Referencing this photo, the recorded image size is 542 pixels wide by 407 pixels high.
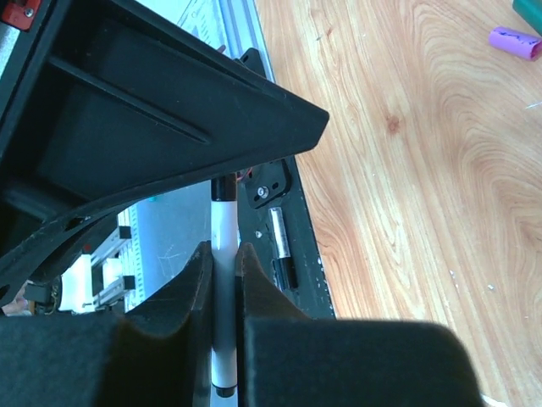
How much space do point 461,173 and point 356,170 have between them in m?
0.092

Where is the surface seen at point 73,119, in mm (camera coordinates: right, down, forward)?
(-58, -25, 103)

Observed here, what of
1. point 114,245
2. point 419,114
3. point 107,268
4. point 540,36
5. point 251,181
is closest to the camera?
point 540,36

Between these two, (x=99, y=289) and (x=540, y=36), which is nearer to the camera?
(x=540, y=36)

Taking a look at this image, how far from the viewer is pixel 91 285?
0.910 meters

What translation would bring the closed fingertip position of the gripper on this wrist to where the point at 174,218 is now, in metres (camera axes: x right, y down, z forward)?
(-0.151, 0.007, 0.471)

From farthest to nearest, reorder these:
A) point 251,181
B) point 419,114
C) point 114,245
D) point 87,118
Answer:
point 114,245 → point 251,181 → point 419,114 → point 87,118

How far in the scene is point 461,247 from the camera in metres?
0.269

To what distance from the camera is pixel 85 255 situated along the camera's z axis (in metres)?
0.948

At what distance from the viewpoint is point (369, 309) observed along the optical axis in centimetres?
32.3

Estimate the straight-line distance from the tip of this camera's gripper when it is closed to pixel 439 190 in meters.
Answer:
0.198

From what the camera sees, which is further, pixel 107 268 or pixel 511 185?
pixel 107 268

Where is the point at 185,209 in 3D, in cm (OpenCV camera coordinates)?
(-14.2, 0.9, 59.2)

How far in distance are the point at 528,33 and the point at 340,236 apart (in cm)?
20.2

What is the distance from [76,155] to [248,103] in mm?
54

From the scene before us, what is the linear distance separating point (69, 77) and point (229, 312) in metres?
0.078

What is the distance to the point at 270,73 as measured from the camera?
442 millimetres

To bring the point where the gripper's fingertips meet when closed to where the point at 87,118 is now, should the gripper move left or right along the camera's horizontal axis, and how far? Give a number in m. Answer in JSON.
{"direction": "left", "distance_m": 0.037}

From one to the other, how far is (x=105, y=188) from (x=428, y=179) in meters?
0.251

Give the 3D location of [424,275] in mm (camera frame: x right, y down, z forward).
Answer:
(117, 55, 288)

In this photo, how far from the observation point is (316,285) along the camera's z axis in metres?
0.370

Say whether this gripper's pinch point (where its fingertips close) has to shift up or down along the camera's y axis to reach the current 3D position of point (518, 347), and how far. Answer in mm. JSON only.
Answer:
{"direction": "down", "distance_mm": 72}

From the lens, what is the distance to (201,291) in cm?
9.1

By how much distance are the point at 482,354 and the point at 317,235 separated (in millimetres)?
167

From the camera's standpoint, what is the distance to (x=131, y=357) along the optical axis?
0.125 ft

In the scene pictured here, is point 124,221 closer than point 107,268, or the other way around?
point 124,221

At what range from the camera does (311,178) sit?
383 millimetres
